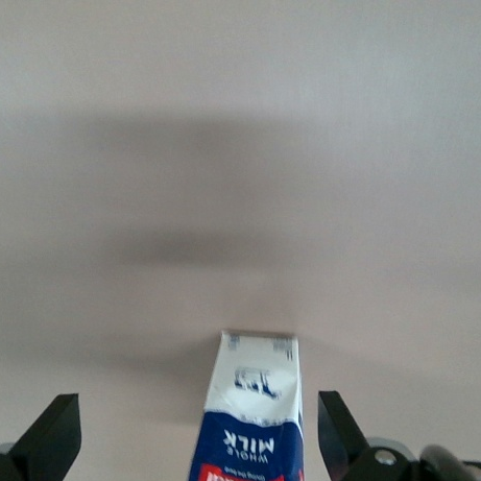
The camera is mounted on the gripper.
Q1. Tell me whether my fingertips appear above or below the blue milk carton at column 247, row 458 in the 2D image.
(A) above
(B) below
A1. (A) above

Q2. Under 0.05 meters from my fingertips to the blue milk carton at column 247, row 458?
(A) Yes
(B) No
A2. (B) No

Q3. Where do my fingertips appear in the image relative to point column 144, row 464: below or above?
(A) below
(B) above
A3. (B) above

